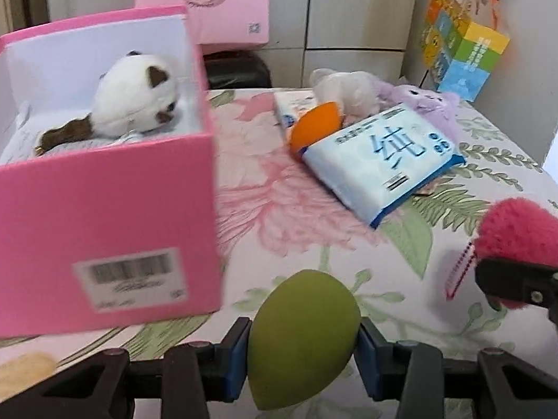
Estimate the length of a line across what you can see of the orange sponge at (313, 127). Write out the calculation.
True span ≈ 5.2 cm
Edge pixels: (288, 145), (339, 109)
Span in pixels = √((339 − 288)² + (145 − 109)²) = 62 px
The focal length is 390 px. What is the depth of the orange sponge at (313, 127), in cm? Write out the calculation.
Distance = focal length × true span ÷ span in pixels = 390 × 5.2 ÷ 62 = 32.7 cm
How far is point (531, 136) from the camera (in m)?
0.700
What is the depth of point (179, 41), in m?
0.341
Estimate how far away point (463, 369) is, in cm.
9.3
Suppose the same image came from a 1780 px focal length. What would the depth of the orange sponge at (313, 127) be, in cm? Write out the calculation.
Distance = focal length × true span ÷ span in pixels = 1780 × 5.2 ÷ 62 = 149.3 cm
